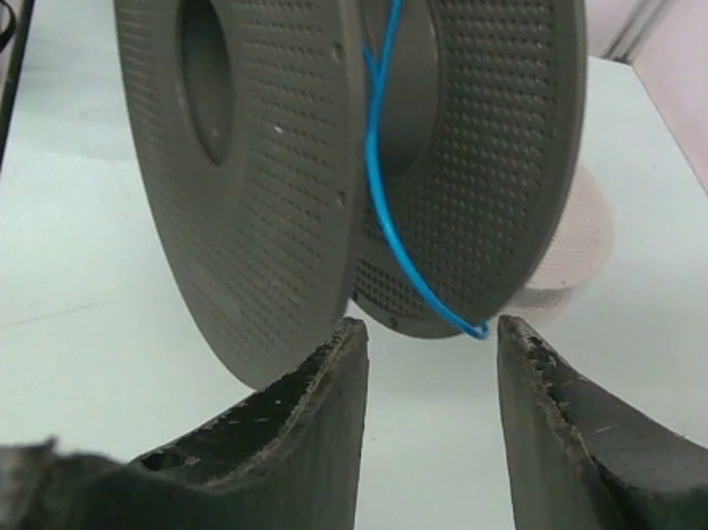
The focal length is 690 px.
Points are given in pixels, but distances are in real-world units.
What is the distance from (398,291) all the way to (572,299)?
0.386 meters

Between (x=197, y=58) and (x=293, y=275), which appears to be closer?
(x=293, y=275)

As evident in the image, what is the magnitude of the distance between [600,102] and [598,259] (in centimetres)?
36.2

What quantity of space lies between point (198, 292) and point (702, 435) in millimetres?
465

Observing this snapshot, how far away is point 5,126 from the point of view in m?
0.529

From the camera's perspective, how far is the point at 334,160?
0.490ft

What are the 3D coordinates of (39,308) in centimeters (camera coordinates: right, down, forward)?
(-19.0, 2.6, 44.2)

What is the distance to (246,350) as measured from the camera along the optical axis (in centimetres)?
22.7

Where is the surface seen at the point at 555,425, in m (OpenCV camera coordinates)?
(0.025, 0.020, 0.085)

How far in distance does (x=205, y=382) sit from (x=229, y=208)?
25.1 cm

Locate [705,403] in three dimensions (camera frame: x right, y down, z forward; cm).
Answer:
(30.2, 11.9, 56.1)

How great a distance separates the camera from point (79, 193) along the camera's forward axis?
501 mm

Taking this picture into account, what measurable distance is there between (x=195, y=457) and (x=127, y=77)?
0.238m

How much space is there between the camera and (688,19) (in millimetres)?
830

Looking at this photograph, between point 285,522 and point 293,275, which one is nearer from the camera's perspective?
point 285,522

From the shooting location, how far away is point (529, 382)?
0.101 m

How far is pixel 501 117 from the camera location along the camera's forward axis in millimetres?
187

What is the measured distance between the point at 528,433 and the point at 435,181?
0.439ft

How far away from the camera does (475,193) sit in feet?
0.667

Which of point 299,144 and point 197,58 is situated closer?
point 299,144

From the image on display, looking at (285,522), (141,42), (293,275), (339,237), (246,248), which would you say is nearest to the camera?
(285,522)

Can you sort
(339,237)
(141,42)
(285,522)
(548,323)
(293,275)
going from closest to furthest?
(285,522) → (339,237) → (293,275) → (141,42) → (548,323)

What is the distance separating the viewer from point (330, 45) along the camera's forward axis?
0.464ft
